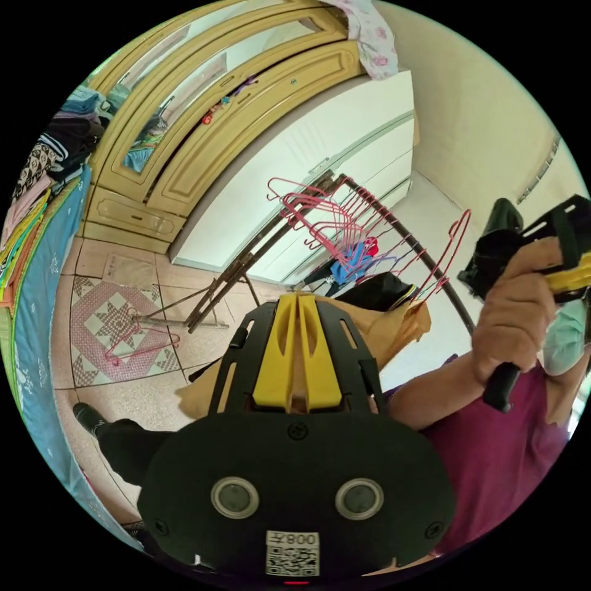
Prompt: Given 40 centimetres, is the point at (148, 321) nearer the camera than that? Return JSON.
Response: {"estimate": false}

Prompt: Estimate how far from the lens the point at (289, 159) is. Report lengths in cm. Return JSON.
Response: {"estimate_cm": 111.0}

Prompt: Camera-to-point at (288, 150) range in cm? Return JSON.
Response: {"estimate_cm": 102.9}

